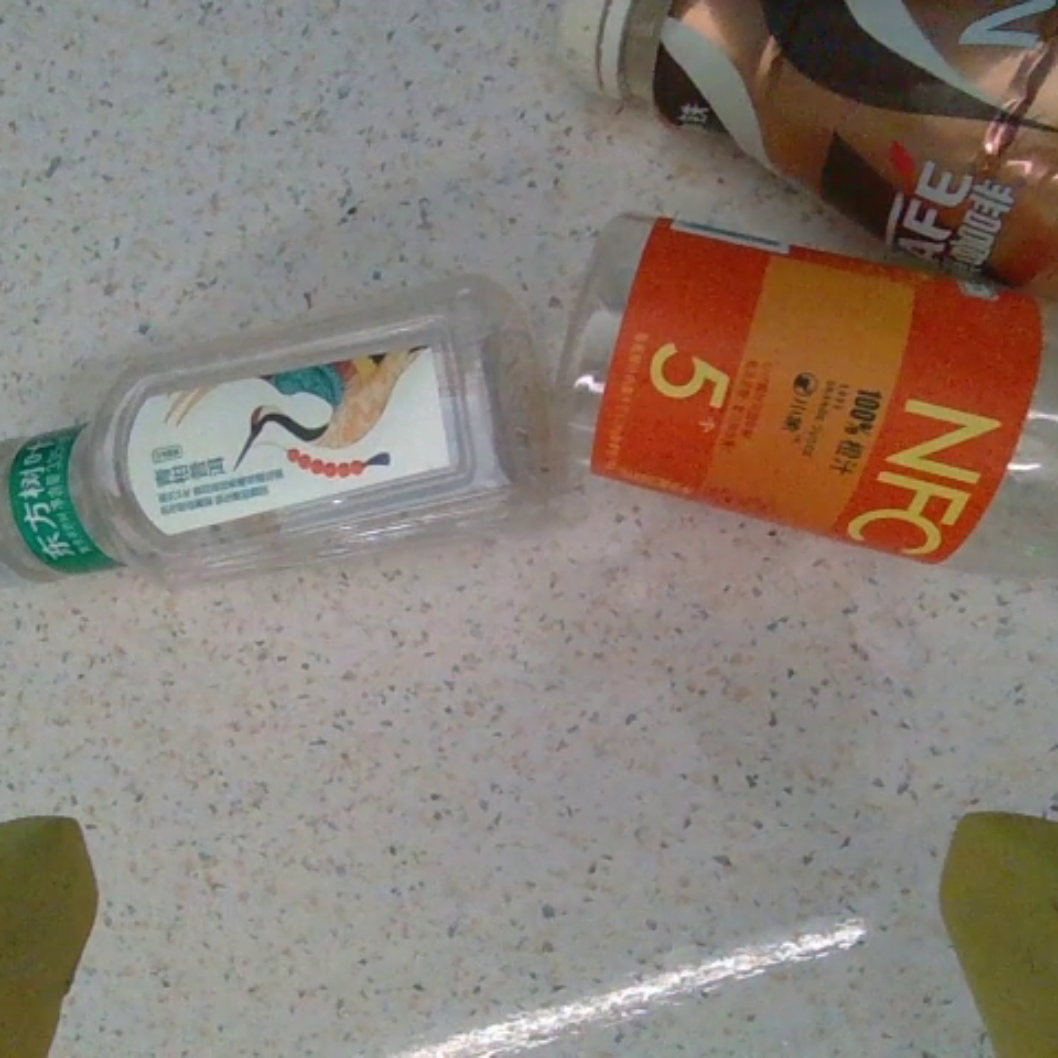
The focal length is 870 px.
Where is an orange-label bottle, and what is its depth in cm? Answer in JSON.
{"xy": [843, 397], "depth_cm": 15.9}
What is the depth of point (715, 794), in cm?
22.5
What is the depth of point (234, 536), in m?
0.19
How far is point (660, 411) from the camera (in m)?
0.17
